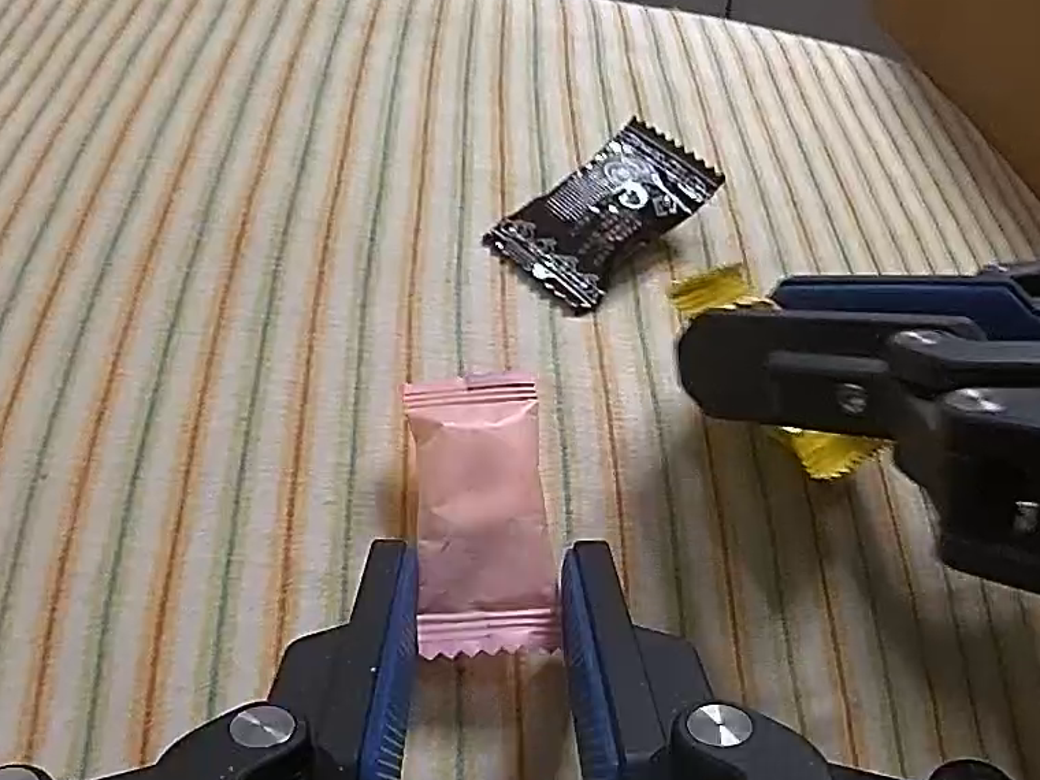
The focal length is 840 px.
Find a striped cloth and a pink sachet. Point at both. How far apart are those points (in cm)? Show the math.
Striped cloth: at (0, 431), depth ≈ 13.2 cm
Pink sachet: at (487, 567), depth ≈ 12.3 cm
Offset across the image ≈ 8.9 cm
Depth offset = 13.2 − 12.3 = 0.9 cm
Total distance = √(offset across the image² + depth offset²) = √(8.9² + 0.9²) = 8.9 cm
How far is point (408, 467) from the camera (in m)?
0.142
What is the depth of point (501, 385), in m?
0.139
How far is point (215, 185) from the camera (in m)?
0.178
